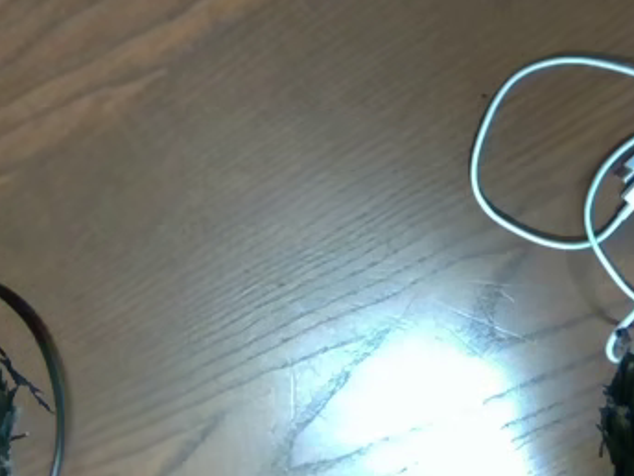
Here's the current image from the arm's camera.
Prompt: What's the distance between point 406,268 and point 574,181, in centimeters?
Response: ~9.7 cm

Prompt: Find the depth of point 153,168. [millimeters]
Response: ~321 mm

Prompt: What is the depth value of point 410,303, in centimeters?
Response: ~33.0 cm

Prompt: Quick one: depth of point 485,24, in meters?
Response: ~0.296 m

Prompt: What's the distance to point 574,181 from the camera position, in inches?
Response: ~12.2 in

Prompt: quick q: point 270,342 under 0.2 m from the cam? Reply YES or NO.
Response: NO

